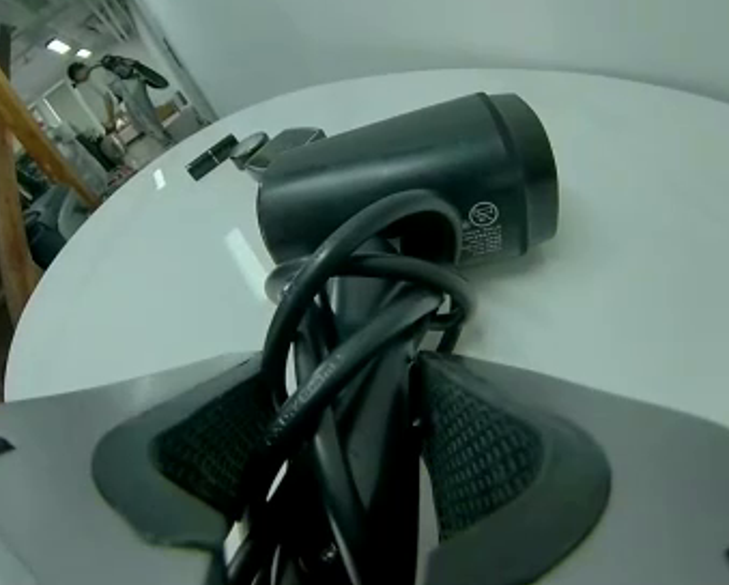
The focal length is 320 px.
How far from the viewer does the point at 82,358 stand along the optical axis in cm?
25.2

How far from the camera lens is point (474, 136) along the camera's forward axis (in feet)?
0.368

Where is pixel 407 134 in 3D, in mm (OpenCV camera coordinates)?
(18, -62, 117)

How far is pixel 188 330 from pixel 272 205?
14.3 cm

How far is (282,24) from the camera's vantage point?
0.486 m

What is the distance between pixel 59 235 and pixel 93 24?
2696mm

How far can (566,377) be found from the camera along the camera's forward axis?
0.402ft

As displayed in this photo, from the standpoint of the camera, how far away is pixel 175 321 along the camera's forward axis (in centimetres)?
23.3

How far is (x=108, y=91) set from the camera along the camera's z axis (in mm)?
2480

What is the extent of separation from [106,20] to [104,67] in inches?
21.23

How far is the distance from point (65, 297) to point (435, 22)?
0.568 metres

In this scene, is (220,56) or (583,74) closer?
(583,74)

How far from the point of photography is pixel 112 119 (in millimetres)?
2680

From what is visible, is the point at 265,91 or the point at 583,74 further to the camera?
the point at 265,91

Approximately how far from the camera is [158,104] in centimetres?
279.8

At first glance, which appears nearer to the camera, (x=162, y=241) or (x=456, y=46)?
(x=456, y=46)

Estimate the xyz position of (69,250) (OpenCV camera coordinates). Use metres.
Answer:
(-0.492, -0.039, 0.431)
